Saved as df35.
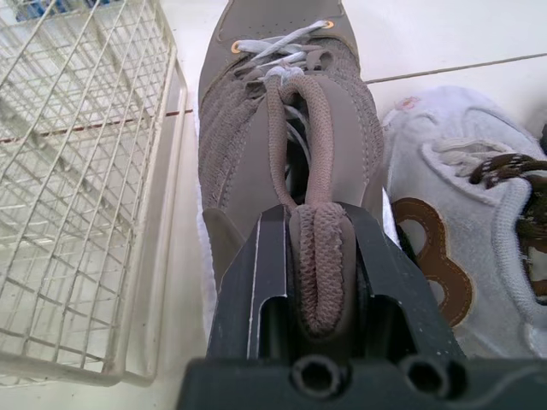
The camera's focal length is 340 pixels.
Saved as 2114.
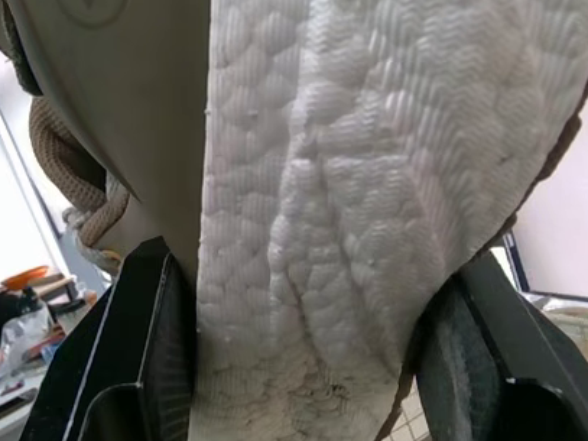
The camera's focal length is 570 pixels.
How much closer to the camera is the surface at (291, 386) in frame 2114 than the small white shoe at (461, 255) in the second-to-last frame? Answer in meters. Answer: 0.03
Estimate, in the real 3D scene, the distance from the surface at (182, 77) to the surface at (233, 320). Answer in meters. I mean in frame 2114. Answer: 0.03
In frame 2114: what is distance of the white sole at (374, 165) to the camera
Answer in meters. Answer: 0.06
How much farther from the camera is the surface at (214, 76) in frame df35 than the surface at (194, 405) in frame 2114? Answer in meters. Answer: 0.07
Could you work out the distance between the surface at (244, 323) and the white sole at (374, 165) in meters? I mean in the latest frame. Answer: 0.03
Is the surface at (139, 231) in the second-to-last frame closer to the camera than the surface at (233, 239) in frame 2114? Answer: No
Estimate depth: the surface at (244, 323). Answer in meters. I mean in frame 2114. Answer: 0.07
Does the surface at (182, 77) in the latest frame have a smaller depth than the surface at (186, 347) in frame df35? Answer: Yes
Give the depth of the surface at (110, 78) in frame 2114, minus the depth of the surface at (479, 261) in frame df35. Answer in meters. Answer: -0.04
